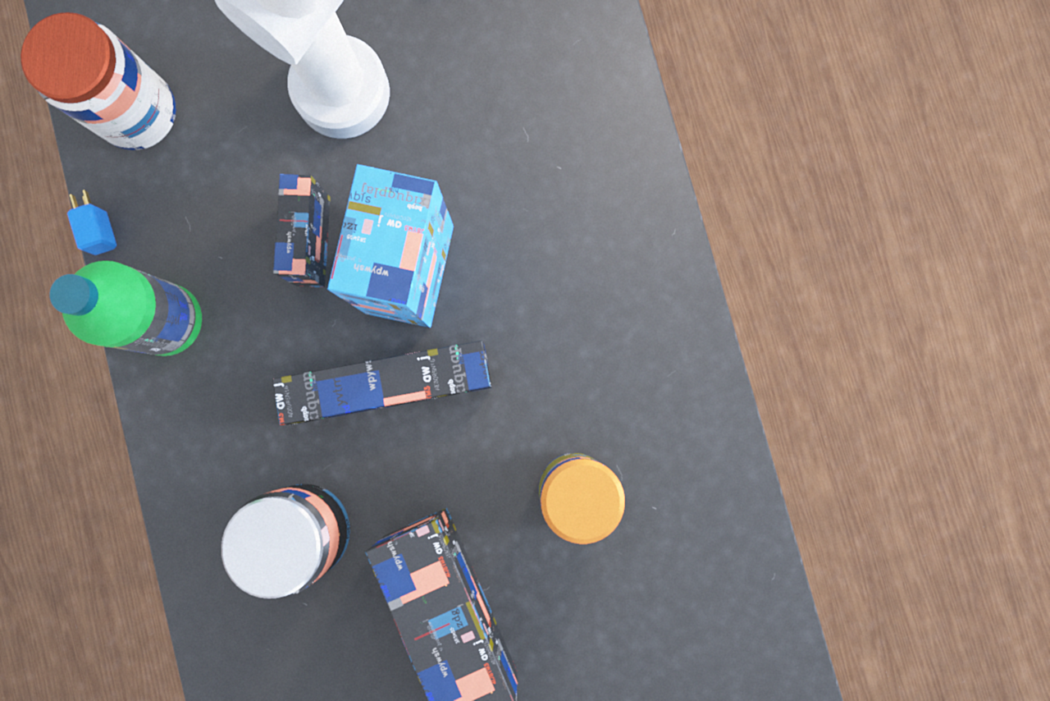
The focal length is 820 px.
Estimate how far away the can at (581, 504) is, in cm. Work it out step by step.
True size ≈ 6.9 cm
Endpoints: (581, 454), (581, 542)
Size in pixels = 542 − 454 = 88 px
Distance = focal length × true size ÷ size in pixels = 820 × 6.9 ÷ 88 = 64.3 cm
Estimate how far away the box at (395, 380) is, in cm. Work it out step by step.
True size ≈ 19.2 cm
Endpoints: (276, 402), (488, 363)
Size in pixels = √((488 − 276)² + (402 − 363)²) = 216 px
Distance = focal length × true size ÷ size in pixels = 820 × 19.2 ÷ 216 = 72.9 cm
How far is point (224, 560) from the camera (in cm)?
65.9
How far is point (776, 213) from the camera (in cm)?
141.6
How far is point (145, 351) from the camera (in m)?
0.731
